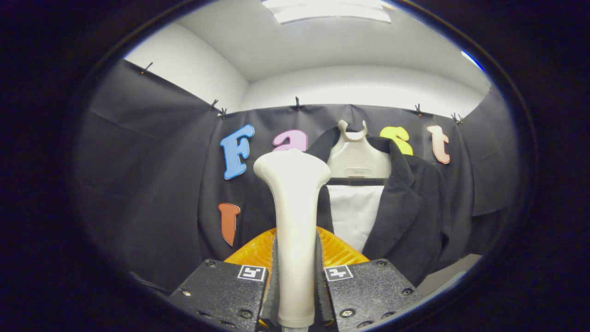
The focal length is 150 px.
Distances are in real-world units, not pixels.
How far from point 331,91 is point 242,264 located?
48.63 inches

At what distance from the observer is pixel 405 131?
606 mm

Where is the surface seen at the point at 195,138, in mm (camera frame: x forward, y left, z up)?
(689, 580, 217)

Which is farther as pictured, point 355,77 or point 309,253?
point 355,77

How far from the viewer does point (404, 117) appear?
0.63 meters

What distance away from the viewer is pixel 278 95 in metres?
1.23

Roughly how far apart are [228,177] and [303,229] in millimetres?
727

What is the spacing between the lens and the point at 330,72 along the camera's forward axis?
1100 millimetres

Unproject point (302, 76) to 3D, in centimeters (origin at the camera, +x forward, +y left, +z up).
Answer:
(122.6, -3.6, 109.5)

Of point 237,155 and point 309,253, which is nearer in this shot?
point 309,253

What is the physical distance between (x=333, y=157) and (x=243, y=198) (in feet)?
1.87

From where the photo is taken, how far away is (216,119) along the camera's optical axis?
84.3 centimetres

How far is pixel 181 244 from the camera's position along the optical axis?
489 millimetres

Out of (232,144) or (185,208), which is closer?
(185,208)

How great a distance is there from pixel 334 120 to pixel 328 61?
1.15 metres

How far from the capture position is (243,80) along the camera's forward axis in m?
1.47

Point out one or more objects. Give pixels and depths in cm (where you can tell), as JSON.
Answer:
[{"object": "garment steamer", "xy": [292, 207], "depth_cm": 11.5}, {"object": "white shirt", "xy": [352, 214], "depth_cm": 18.4}, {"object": "dark jacket", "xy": [405, 207], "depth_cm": 16.0}, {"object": "light panel", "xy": [327, 9]}, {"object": "white wall", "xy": [364, 87], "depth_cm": 86.2}, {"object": "pale hanger", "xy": [354, 157]}]

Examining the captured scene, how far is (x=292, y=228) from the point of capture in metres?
0.10
